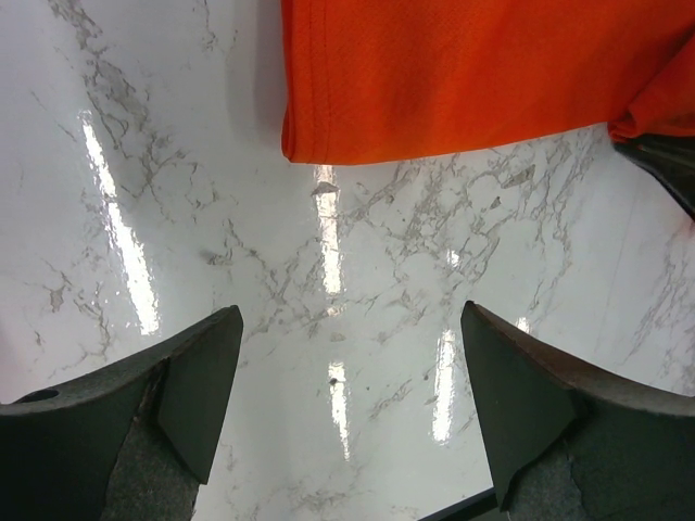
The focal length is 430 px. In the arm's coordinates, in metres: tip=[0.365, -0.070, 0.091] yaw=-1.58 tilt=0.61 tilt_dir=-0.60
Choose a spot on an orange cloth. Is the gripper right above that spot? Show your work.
Orange cloth: pixel (394, 78)
Where the gripper would land: (292, 242)
Offset right in the image ≈ 0.040 m
Offset up in the image ≈ 0.078 m
Image right, in the arm's axes = (cos(yaw), sin(yaw)) = (cos(-1.58), sin(-1.58)) = (-0.009, -1.000)
Image up, in the arm's axes = (-sin(yaw), cos(yaw)) = (1.000, -0.009)
Move = offset right × image right + offset up × image up = 0.040 × (-0.009, -1.000) + 0.078 × (1.000, -0.009) = (0.078, -0.041) m
New position = tip + move = (0.365, -0.070) + (0.078, -0.041) = (0.443, -0.111) m
Length of the move = √(0.078² + (-0.041)²) = 0.088 m
Lined up (within 0.02 m)? 0.088 ≥ 0.02, so no
